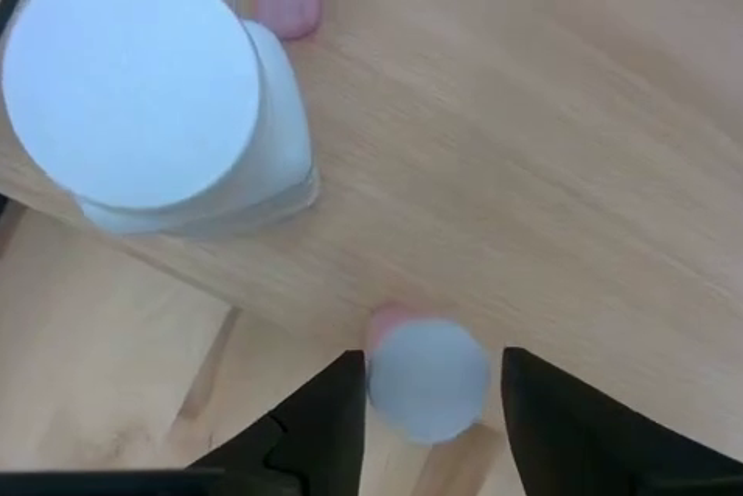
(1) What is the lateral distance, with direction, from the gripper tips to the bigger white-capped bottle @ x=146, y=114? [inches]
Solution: Left by 1.8 in.
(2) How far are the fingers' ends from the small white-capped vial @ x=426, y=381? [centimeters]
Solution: Roughly 0.4 cm.
